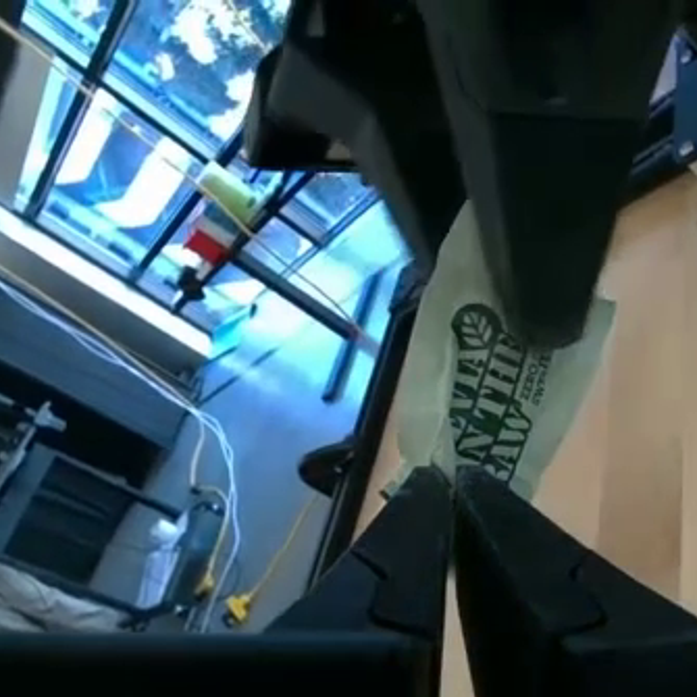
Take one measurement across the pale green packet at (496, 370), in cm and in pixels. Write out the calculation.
Physical size ≈ 3.5 cm
Edges: (410, 340), (583, 401)
Size in pixels = √((583 - 410)² + (401 - 340)²) = 183 px
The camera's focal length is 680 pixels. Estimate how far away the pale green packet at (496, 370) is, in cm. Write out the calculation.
Depth = focal length · physical size / size in pixels = 680 · 3.5 / 183 = 13.0 cm
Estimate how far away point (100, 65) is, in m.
3.567
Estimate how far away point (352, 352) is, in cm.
305.0
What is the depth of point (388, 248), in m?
3.359
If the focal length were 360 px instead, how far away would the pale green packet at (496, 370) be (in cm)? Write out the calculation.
Depth = focal length · physical size / size in pixels = 360 · 3.5 / 183 = 6.9 cm
